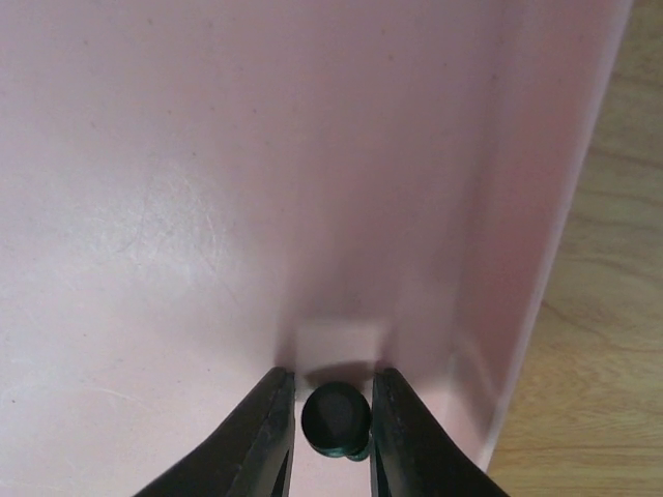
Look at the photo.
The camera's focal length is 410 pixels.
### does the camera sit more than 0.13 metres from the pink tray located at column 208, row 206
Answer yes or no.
No

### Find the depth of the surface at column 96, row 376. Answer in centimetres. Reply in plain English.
The range from the camera to the surface at column 96, row 376 is 9.9 centimetres.

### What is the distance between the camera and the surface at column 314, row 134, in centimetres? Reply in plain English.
Relative to the camera, the surface at column 314, row 134 sits at a depth of 6.5 centimetres.

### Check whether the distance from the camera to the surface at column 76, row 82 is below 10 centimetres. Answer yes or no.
Yes

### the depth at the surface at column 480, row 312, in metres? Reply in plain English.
The camera is separated from the surface at column 480, row 312 by 0.084 metres.

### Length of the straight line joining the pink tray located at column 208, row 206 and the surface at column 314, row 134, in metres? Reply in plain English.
distance from the pink tray located at column 208, row 206 to the surface at column 314, row 134 is roughly 0.023 metres

